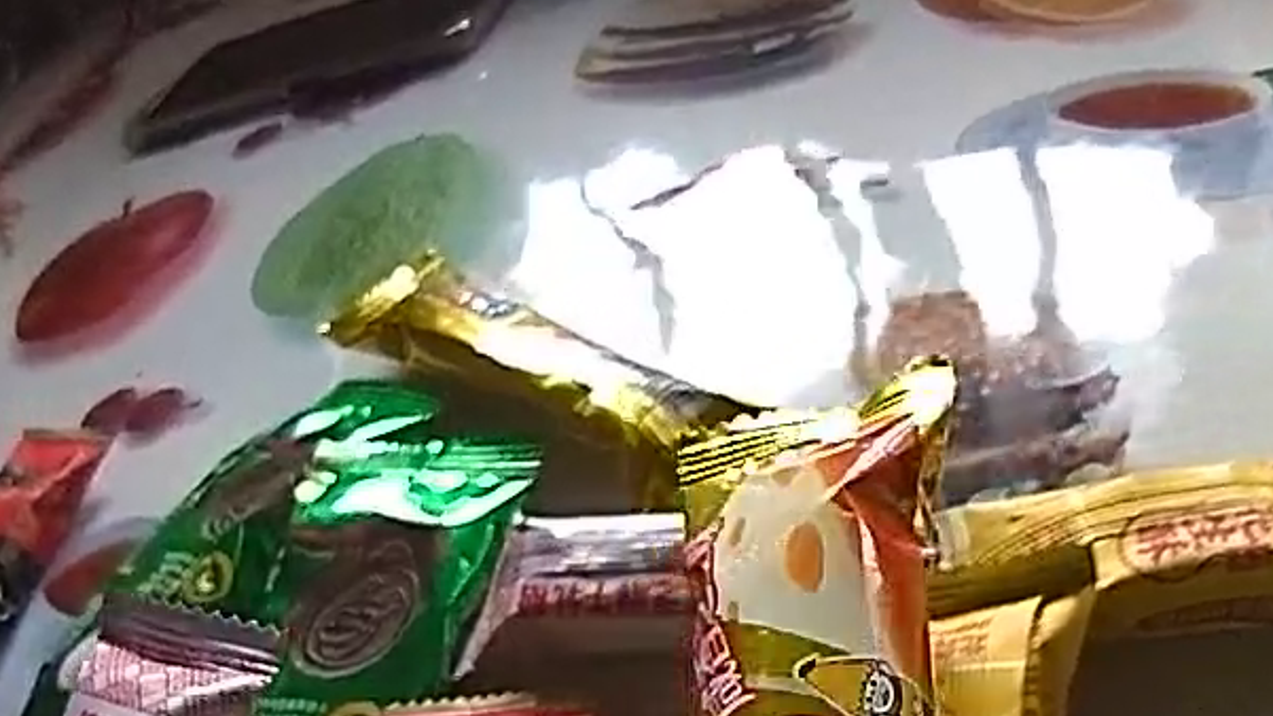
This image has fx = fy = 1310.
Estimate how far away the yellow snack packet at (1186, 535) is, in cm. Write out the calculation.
True size ≈ 2.6 cm
Endpoints: (1178, 468), (1199, 630)
Apparent size = √((1199 - 1178)² + (630 - 468)²) = 163 px
Depth = focal length · true size / apparent size = 1310 · 2.6 / 163 = 20.9 cm
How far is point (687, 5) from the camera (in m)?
0.428
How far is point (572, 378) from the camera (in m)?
0.256
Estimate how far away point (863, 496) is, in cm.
13.6
